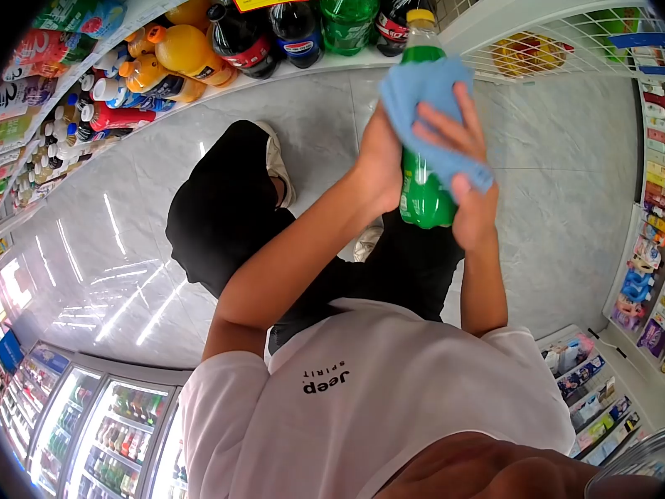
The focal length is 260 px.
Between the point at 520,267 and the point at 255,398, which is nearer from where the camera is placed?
the point at 255,398

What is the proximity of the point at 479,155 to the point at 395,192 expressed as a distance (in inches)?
3.70

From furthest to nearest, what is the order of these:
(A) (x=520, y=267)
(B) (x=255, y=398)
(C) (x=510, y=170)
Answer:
(A) (x=520, y=267), (C) (x=510, y=170), (B) (x=255, y=398)

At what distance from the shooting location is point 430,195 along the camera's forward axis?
0.240 m

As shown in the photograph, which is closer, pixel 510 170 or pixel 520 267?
pixel 510 170

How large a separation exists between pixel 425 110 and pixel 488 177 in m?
0.076

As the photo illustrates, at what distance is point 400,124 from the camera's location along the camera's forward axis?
187 mm

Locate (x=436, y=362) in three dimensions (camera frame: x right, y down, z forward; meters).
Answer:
(0.115, 0.127, 0.249)

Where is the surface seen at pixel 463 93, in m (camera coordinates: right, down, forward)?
(0.111, -0.136, 0.170)

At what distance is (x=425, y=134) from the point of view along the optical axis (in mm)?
182

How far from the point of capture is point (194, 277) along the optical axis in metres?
0.293

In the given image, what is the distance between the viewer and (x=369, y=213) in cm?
25.6

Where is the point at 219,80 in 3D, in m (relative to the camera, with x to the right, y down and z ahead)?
(-0.280, -0.405, 0.473)

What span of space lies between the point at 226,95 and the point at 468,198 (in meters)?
0.743

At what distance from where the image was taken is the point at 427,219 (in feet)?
0.802

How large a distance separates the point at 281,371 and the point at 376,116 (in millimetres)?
277

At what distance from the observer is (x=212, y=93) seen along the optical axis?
537 millimetres

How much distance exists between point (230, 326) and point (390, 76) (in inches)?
12.09

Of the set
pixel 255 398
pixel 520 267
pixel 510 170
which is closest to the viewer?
pixel 255 398

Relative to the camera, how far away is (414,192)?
24.3 centimetres

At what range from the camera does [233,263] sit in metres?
0.287

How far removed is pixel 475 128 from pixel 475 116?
0.011 meters
